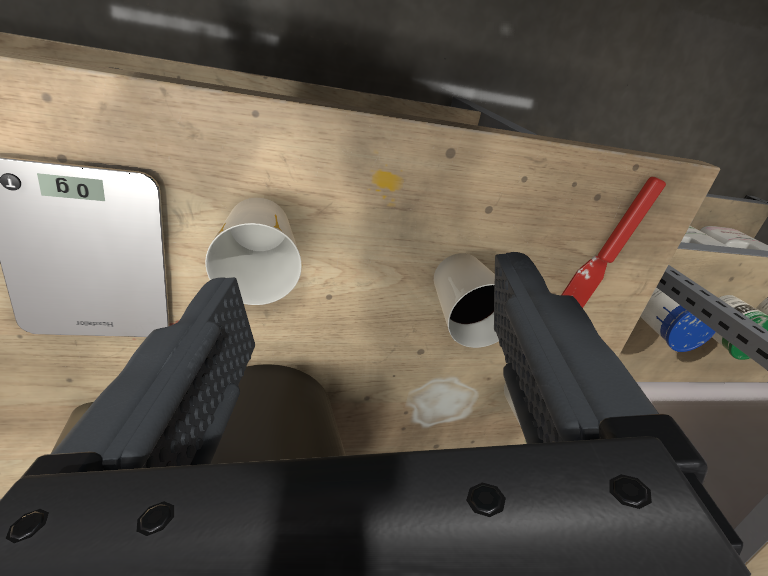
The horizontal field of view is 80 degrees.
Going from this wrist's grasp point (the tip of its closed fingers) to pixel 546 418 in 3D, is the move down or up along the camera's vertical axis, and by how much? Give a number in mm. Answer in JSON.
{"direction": "down", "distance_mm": 24}

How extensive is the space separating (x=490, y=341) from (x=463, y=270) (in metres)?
0.100

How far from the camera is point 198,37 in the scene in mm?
1201

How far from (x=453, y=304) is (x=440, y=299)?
2.11 inches

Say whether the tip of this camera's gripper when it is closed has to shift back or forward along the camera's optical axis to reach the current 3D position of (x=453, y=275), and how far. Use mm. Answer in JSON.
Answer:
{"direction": "forward", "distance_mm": 436}

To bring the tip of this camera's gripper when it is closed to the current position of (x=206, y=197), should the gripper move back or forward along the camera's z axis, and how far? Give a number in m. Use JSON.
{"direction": "forward", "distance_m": 0.377}

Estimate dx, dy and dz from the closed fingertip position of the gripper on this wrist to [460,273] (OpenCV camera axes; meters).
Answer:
(0.103, -0.023, 0.430)

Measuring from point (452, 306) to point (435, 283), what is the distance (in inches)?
3.54

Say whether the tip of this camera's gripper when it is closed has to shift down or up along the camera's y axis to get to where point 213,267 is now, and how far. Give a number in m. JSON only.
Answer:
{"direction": "up", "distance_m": 0.026}

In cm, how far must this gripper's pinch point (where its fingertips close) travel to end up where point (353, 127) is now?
41.4

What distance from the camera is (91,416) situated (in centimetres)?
9.4

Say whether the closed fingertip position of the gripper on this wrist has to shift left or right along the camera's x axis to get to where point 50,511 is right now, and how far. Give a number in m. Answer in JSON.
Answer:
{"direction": "left", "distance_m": 0.041}

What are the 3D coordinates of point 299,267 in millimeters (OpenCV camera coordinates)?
(-90, -22, 487)

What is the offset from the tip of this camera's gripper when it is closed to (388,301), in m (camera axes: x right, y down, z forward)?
(0.012, 0.015, 0.502)

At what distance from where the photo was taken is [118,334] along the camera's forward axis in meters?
0.581

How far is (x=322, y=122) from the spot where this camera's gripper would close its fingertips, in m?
0.411

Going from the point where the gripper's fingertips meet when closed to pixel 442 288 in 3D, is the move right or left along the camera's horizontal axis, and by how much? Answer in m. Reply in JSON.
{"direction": "right", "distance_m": 0.082}

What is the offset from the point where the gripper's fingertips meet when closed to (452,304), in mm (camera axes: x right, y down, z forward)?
(88, 15, 399)

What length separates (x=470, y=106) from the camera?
127.0cm

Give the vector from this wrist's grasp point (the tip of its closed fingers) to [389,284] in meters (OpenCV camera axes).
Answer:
(0.013, -0.010, 0.487)
